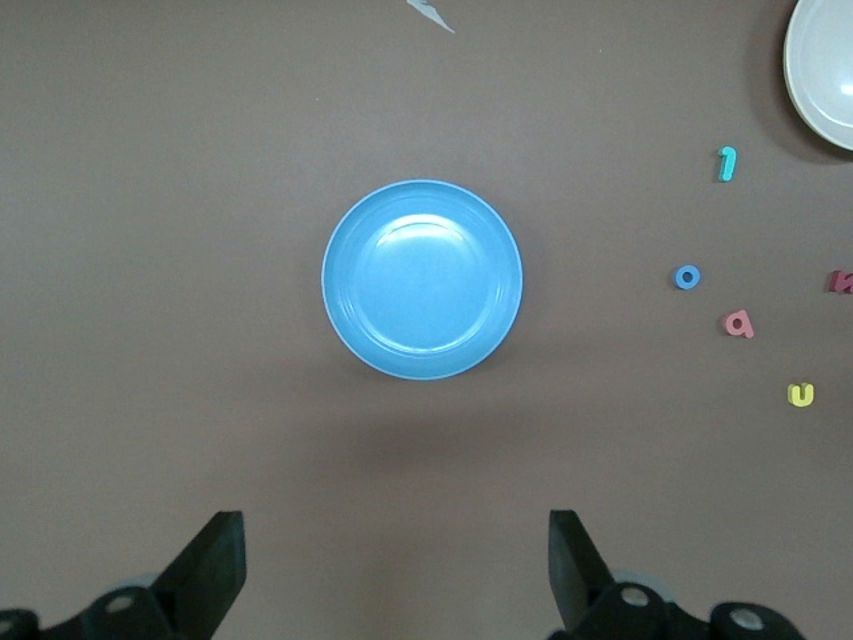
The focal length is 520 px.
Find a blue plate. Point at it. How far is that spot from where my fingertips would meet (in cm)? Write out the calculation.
Where the fingertips would meet: pixel (398, 521), depth ≈ 16.4 cm
Blue plate: pixel (424, 279), depth ≈ 52.7 cm
Ahead = object depth − fingertip depth = 52.7 − 16.4 = 36.3 cm
Right of the fingertips ≈ 0.4 cm
Down from the fingertips ≈ -11.0 cm
Total distance = √(ahead² + right² + down²) = √(36.3² + 0.4² + (-11.0)²) = 37.9 cm
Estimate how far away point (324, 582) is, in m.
0.584
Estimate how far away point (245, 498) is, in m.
0.567
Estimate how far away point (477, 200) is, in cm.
49.4
